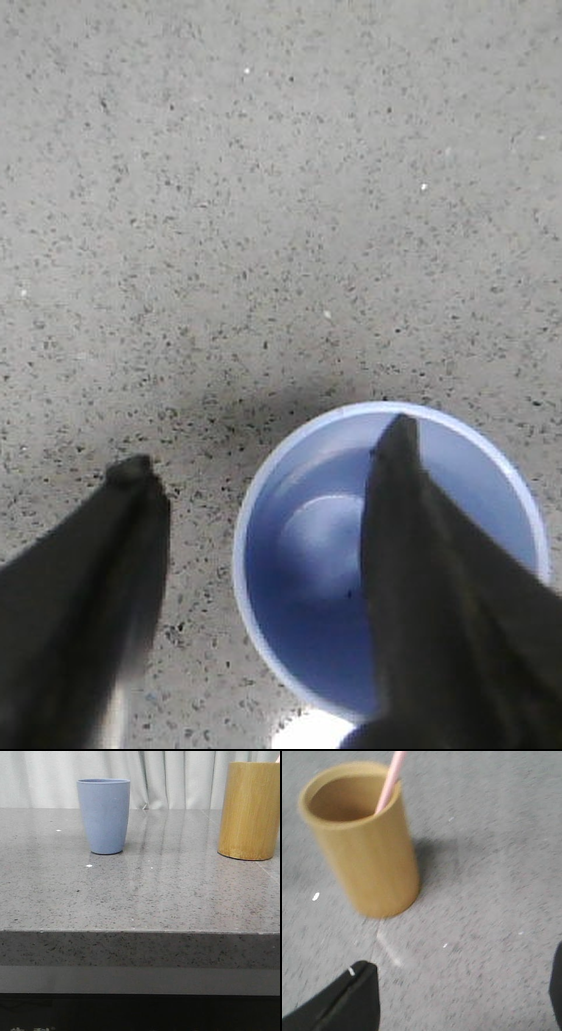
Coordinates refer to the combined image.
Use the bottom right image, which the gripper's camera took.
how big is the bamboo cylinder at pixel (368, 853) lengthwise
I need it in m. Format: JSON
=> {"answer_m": 0.149}
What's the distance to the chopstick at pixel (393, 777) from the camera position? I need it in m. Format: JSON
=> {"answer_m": 0.263}
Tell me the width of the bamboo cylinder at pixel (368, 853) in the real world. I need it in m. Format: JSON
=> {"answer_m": 0.076}
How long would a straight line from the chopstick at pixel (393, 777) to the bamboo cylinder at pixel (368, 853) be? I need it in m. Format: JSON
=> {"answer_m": 0.064}
